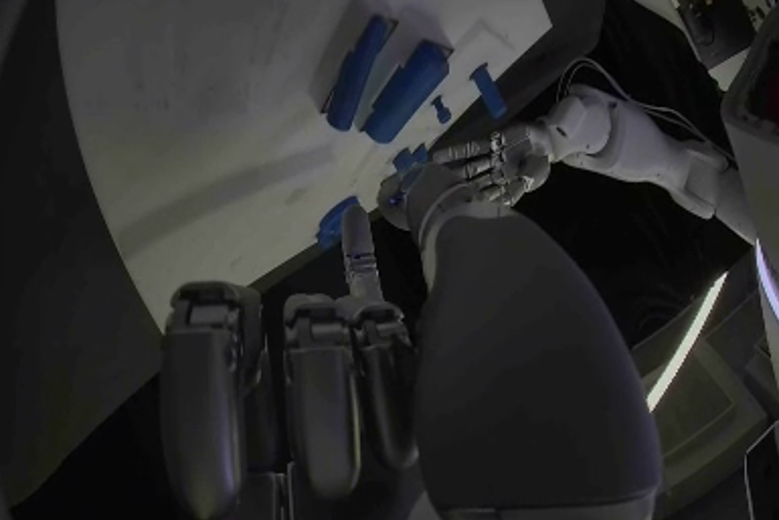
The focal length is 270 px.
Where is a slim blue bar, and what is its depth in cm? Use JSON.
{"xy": [411, 85], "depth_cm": 14.0}
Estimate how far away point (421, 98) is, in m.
0.15
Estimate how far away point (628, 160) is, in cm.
39.4
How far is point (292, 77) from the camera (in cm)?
11.2
